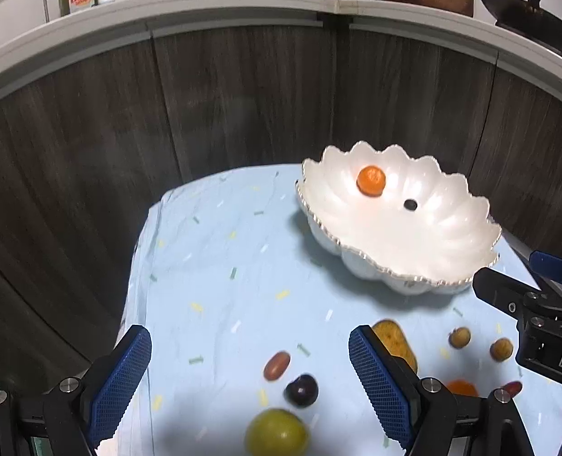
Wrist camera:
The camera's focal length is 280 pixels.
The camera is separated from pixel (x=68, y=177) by 34.5cm.
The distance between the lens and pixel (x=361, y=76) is 58.6cm.
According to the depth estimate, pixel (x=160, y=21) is 31.9cm from the camera.
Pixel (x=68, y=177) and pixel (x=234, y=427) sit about 42.3cm from each other.
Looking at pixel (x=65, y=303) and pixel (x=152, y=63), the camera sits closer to pixel (x=152, y=63).
